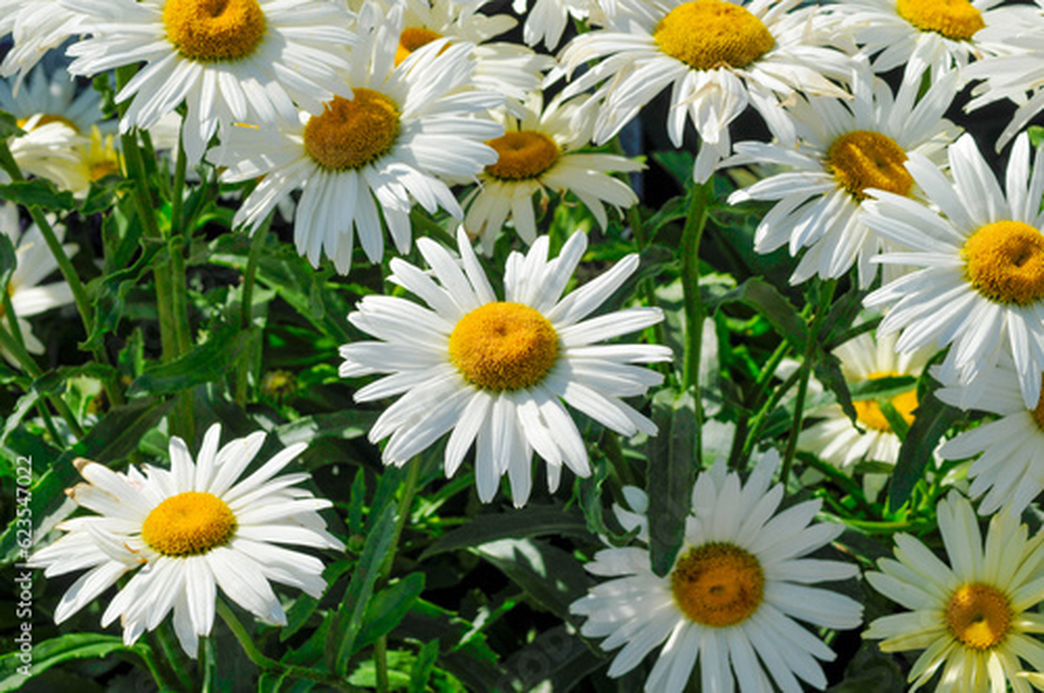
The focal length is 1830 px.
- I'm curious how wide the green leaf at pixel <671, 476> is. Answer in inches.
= 0.5
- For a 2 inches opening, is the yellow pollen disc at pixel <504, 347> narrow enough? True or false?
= true
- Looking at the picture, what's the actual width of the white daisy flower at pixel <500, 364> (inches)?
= 3.0
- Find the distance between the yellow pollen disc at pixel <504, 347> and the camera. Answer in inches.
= 17.2
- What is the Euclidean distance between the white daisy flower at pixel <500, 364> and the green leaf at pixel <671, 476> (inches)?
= 2.9
